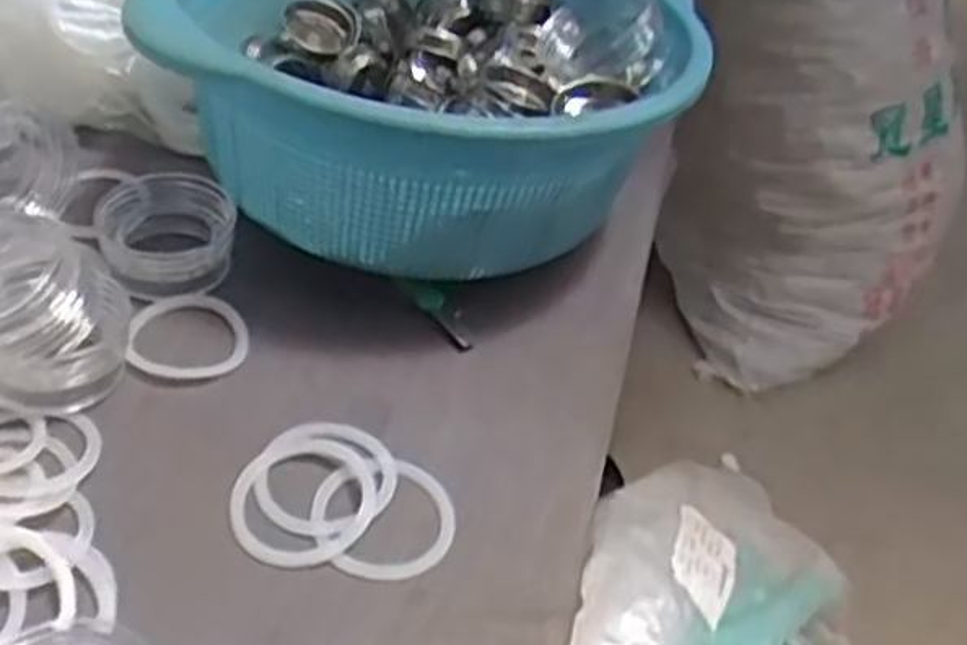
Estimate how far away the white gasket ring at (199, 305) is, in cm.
48.8
